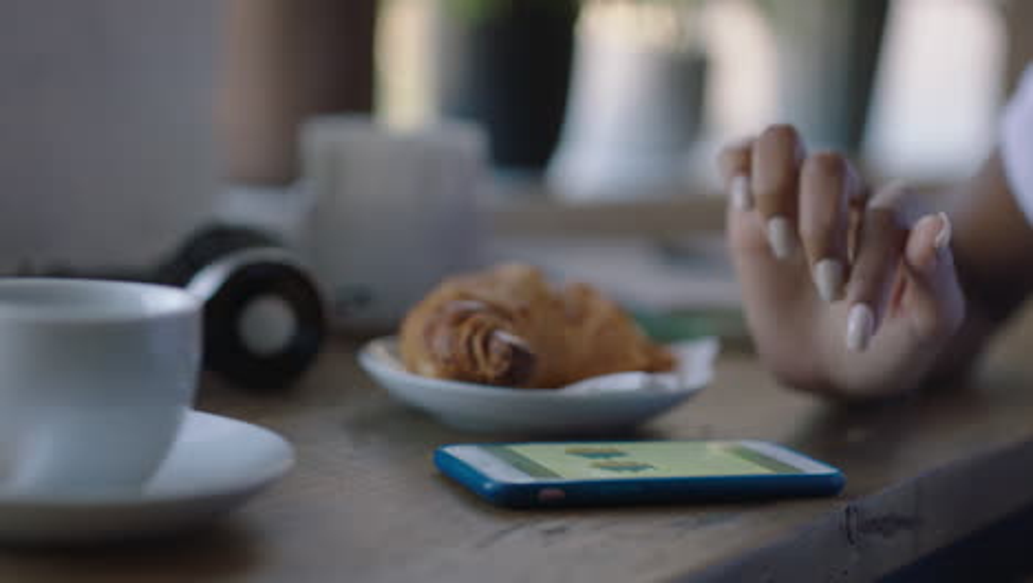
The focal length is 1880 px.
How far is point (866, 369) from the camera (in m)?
0.837
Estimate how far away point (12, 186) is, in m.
0.936
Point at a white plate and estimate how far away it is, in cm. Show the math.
Pixel: (533, 400)
Edge pixels: (360, 361), (696, 391)
Apparent size = √((696 − 360)² + (391 − 361)²) = 337 px
Actual size ≈ 13.5 cm
Depth = focal length × actual size ÷ apparent size = 1880 × 13.5 ÷ 337 = 75.3 cm
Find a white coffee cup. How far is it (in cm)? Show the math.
Pixel: (389, 213)
Edge pixels: (354, 327), (413, 131)
Apparent size = √((413 − 354)² + (327 − 131)²) = 205 px
Actual size ≈ 11.1 cm
Depth = focal length × actual size ÷ apparent size = 1880 × 11.1 ÷ 205 = 101.8 cm
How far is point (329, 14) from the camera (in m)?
1.217
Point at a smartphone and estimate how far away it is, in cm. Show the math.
Pixel: (634, 471)
Edge pixels: (435, 462), (842, 475)
Apparent size = √((842 − 435)² + (475 − 462)²) = 407 px
Actual size ≈ 14.9 cm
Depth = focal length × actual size ÷ apparent size = 1880 × 14.9 ÷ 407 = 68.8 cm
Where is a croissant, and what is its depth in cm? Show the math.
Pixel: (522, 332)
Edge pixels: (402, 325), (672, 356)
Apparent size = √((672 − 402)² + (356 − 325)²) = 272 px
Actual size ≈ 11.5 cm
Depth = focal length × actual size ÷ apparent size = 1880 × 11.5 ÷ 272 = 79.5 cm
